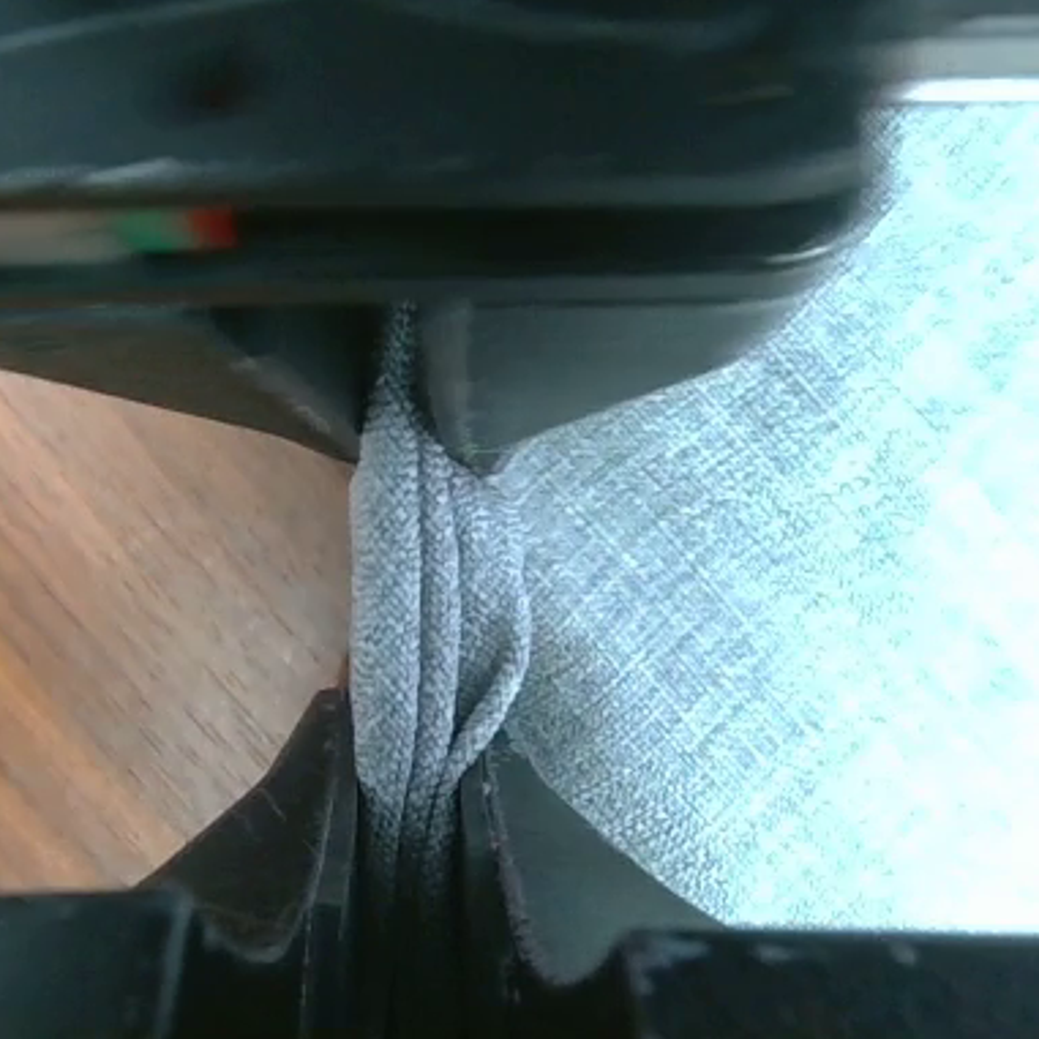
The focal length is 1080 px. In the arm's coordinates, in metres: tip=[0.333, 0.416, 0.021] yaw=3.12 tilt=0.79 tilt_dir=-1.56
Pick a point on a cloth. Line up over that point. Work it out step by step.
Cloth: at (901, 636)
Spot straight below the gripper: (413, 712)
Error right in the image ≈ 0.066 m
Error up in the image ≈ 0.011 m
Image right, in the arm's axes = (cos(yaw), sin(yaw)) = (cos(3.12), sin(3.12)) = (-1.000, 0.022)
Image up, in the arm's axes = (-sin(yaw), cos(yaw)) = (-0.022, -1.000)
Move = error right × image right + error up × image up = 0.066 × (-1.000, 0.022) + 0.011 × (-0.022, -1.000) = (-0.066, -0.010) m
New position = tip + move = (0.333, 0.416) + (-0.066, -0.010) = (0.267, 0.406) m
Distance to move = √((-0.066)² + (-0.010)²) = 0.067 m
Lined up to begin with (within 0.02 m)? 0.067 ≥ 0.02, so no
